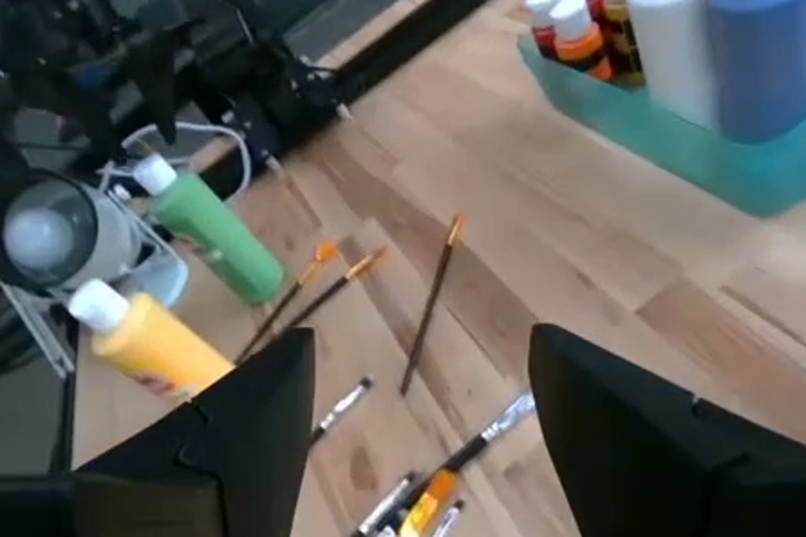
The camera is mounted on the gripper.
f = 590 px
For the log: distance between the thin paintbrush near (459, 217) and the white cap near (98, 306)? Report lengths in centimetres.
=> Straight line: 28.3 cm.
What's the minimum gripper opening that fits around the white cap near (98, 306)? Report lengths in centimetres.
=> Best guess: 3.5 cm.
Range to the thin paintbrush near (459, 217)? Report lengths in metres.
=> Around 0.494 m.
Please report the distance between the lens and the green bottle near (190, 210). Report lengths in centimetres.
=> Looks like 48.1 cm.
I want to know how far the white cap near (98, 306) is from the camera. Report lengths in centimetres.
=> 36.6 cm, roughly.
